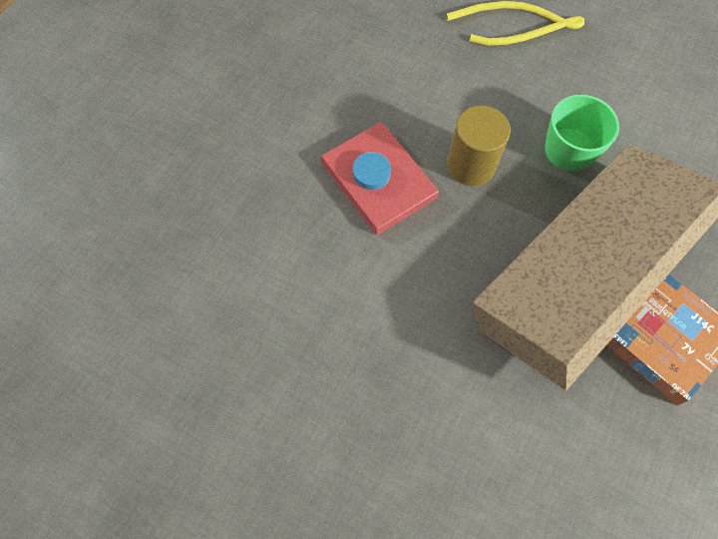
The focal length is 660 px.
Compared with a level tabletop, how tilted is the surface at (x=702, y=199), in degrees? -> 20 degrees.
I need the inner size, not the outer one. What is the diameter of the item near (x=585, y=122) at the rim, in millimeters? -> 46 mm.
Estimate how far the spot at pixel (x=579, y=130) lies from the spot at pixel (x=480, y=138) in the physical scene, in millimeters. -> 108 mm.
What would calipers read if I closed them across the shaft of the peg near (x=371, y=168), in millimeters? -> 28 mm.
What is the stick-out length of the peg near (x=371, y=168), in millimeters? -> 8 mm.
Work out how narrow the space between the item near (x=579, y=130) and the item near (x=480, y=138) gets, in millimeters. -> 36 mm.
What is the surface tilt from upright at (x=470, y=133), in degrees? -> 90 degrees.
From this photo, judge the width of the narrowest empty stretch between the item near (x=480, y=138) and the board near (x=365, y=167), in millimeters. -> 20 mm.
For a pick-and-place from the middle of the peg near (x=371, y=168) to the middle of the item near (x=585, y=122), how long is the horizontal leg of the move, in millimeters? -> 159 mm.
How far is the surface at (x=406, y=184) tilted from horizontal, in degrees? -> 0 degrees.
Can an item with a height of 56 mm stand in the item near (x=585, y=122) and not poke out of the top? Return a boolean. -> False
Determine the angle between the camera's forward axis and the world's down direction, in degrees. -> 22 degrees.
